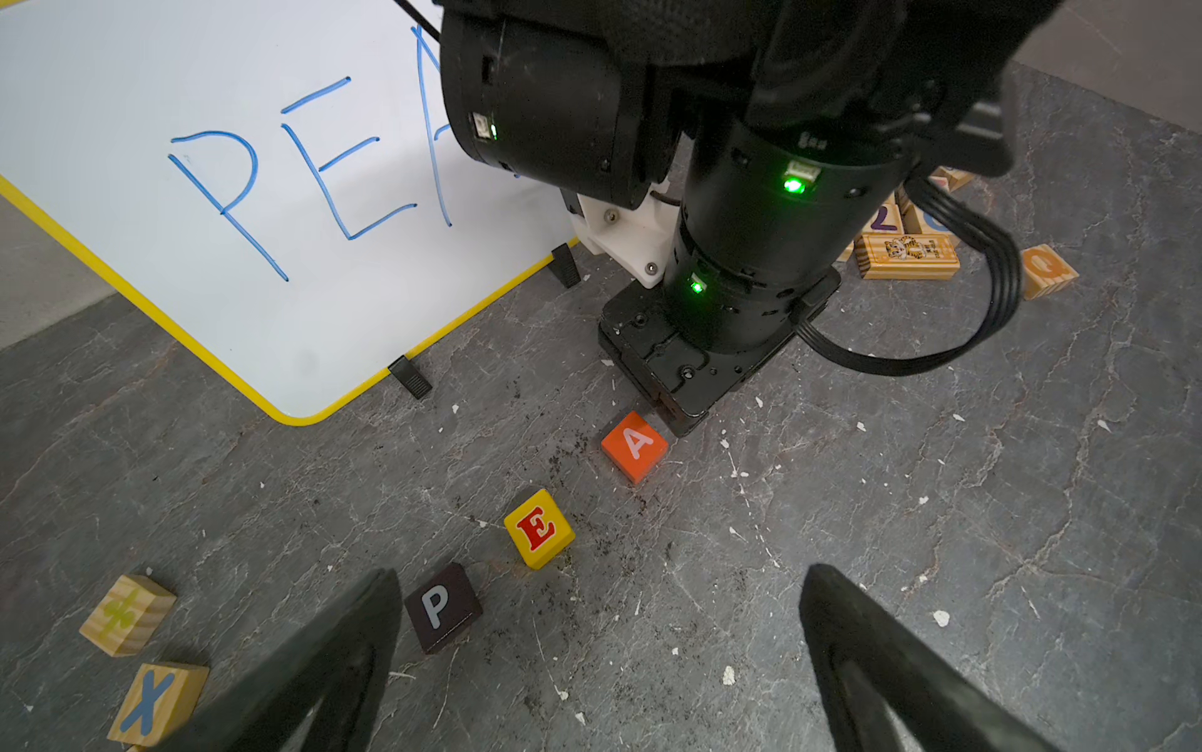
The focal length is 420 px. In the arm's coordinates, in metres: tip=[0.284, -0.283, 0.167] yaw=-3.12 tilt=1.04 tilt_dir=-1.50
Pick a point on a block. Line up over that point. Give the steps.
Block: pixel (634, 445)
Spot straight below the gripper: (625, 625)
Gap right in the image ≈ 0.009 m
Gap up in the image ≈ 0.088 m
Image right, in the arm's axes = (cos(yaw), sin(yaw)) = (cos(-3.12), sin(-3.12)) = (-1.000, -0.022)
Image up, in the arm's axes = (-sin(yaw), cos(yaw)) = (0.022, -1.000)
Move = gap right × image right + gap up × image up = 0.009 × (-1.000, -0.022) + 0.088 × (0.022, -1.000) = (-0.007, -0.088) m
Target = tip + move = (0.284, -0.283) + (-0.007, -0.088) = (0.277, -0.371) m
Distance to move = √((-0.007)² + (-0.088)²) = 0.088 m
Already lined up (within 0.02 m)? 0.088 ≥ 0.02, so no
